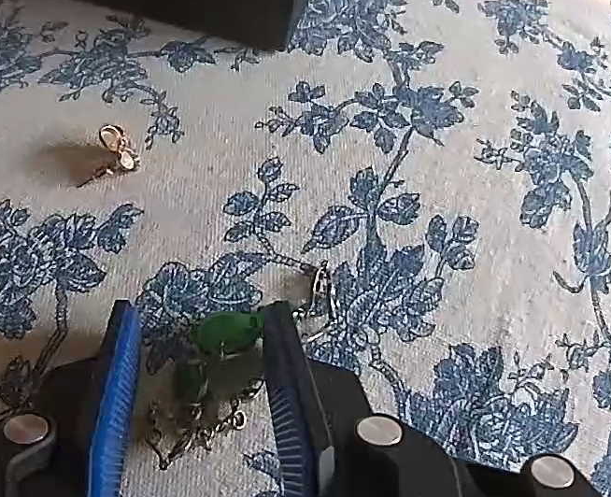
What distance is pixel column 246, row 136 from the camera at?
(A) 6.5 in
(B) 12.3 in
(C) 1.8 in
(D) 3.5 in
-> A
Please verify whether the lens is less than 10 in from pixel column 333, row 316.
(A) No
(B) Yes
-> B
Pixel column 127, row 41 is how far from pixel column 177, row 403?
(A) 10.5 in
(B) 4.9 in
(C) 22.8 in
-> B
